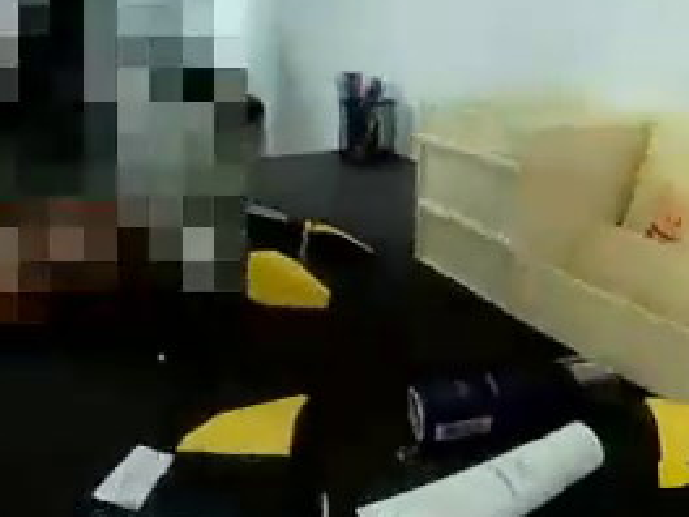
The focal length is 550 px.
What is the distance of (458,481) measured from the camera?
24.0cm

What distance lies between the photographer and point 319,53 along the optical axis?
3.720 feet

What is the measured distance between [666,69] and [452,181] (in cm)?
24.1

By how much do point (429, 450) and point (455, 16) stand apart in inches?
24.41

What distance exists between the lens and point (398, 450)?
283 mm

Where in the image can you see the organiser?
(635, 233)

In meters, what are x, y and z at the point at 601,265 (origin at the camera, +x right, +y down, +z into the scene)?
(0.194, 0.009, 0.389)

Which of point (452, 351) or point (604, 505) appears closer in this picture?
point (604, 505)

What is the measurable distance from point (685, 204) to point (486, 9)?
410mm

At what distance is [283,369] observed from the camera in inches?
14.06

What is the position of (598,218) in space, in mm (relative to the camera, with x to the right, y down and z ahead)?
(203, -29, 409)

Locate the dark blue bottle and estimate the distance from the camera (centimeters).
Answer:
(486, 403), 27.9 centimeters

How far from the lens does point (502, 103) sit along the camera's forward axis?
0.486 metres

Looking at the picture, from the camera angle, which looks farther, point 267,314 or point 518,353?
point 267,314

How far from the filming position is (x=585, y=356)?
1.136ft

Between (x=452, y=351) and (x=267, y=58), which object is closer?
(x=452, y=351)

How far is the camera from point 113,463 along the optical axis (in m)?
0.266

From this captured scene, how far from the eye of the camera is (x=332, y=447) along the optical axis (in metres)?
0.286

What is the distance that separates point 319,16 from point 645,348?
102.3 centimetres
